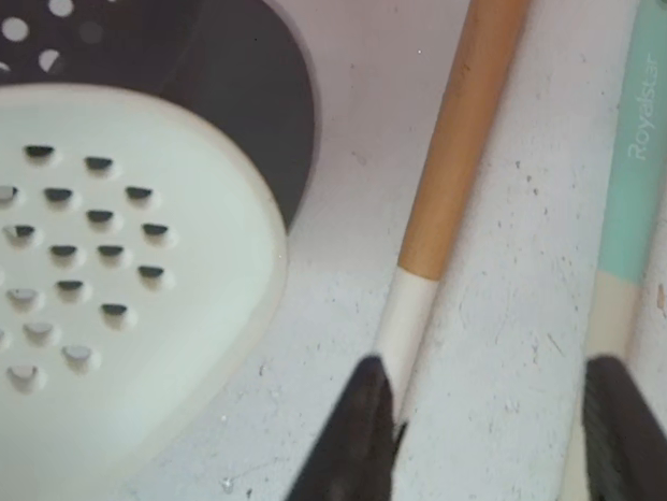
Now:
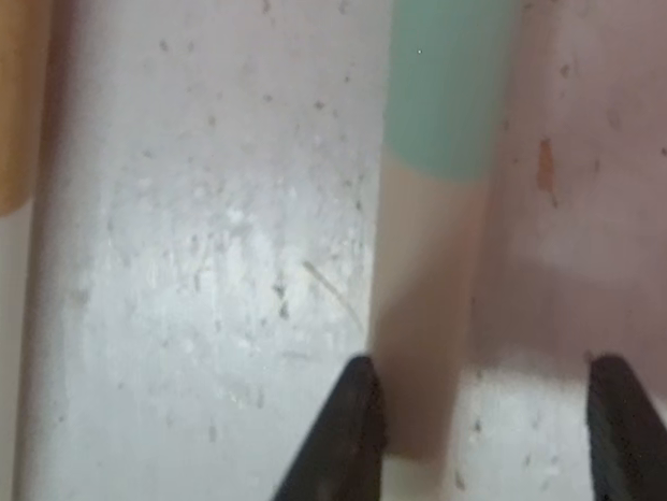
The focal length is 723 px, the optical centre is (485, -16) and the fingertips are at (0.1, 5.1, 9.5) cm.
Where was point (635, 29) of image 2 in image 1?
out of view
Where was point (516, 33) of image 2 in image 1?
[650, 231]
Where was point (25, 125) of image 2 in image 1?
[444, 248]
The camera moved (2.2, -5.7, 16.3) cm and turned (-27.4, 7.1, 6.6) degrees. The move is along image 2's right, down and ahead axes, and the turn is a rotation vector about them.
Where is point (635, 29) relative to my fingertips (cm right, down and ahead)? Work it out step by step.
In image 1: out of view, so can't triangulate
Depth: about 10.4 cm
Right of the camera = (x - centre x) * depth / focal length = (635 - 485) * 10.4 / 723 = 2.2 cm
Down from the camera = (y - centre y) * depth / focal length = (29 - (-16)) * 10.4 / 723 = 0.6 cm
From the fingertips = (right, down, depth) - fingertips = (2.2, 0.6, 10.4) - (0.1, 5.1, 9.5) = (2.1, -4.5, 0.9) cm
If I closed now, would that point be between the fingertips? no
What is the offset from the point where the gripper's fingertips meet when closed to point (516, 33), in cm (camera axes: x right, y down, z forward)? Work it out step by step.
In image 1: (650, 231)
Lens distortion: small, but non-square pixels can throw off triangulation
Depth: about 9.6 cm
Right of the camera = (x - centre x) * depth / focal length = (516 - 485) * 9.6 / 723 = 0.4 cm
Down from the camera = (y - centre y) * depth / focal length = (33 - (-16)) * 9.6 / 723 = 0.7 cm
From the fingertips = (right, down, depth) - fingertips = (0.4, 0.7, 9.6) - (0.1, 5.1, 9.5) = (0.3, -4.4, 0.1) cm
If I closed now, would that point be between the fingertips? no
